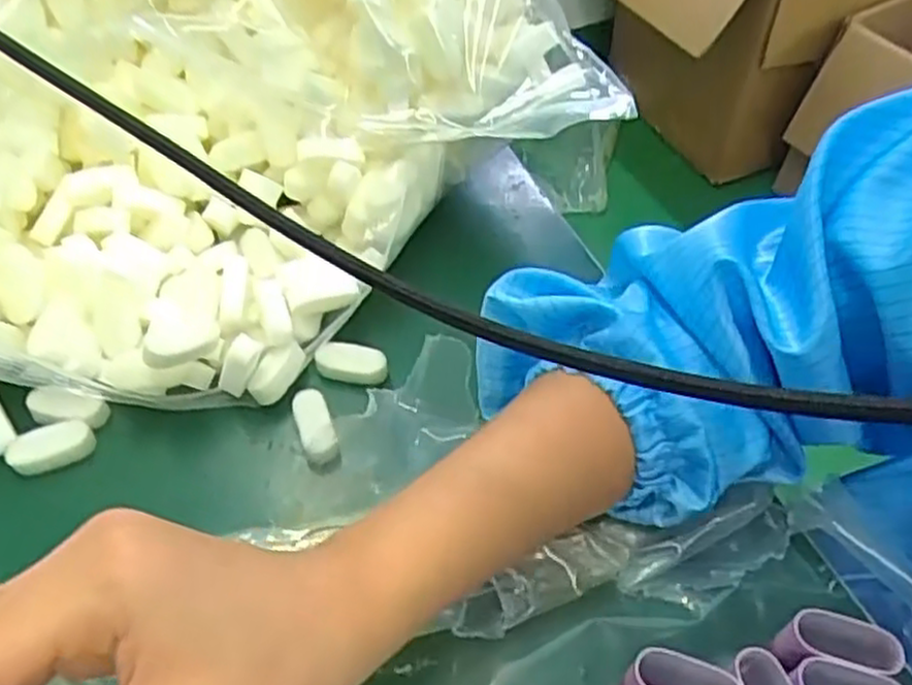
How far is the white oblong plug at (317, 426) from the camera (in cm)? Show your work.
Edge pixels: (303, 389), (326, 462)
Real size ≈ 3.4 cm
Apparent size = √((326 − 303)² + (462 − 389)²) = 77 px
Focal length ≈ 780 px
Depth = focal length × real size ÷ apparent size = 780 × 3.4 ÷ 77 = 34.4 cm
